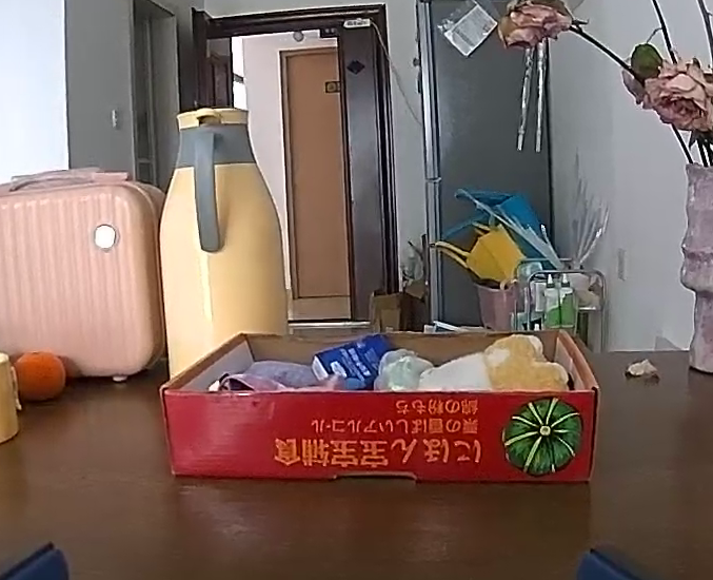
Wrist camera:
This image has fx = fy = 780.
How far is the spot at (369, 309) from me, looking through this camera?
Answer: About 512.2 centimeters.
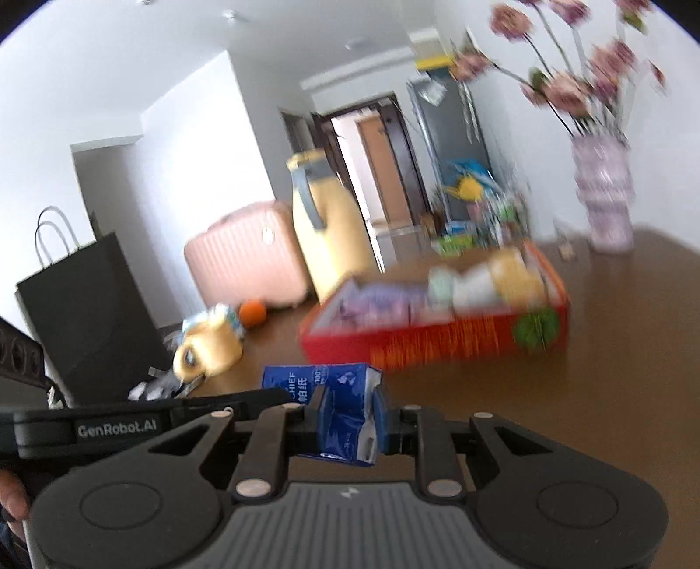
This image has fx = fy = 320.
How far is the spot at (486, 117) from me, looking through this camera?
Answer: About 213.2 centimeters.
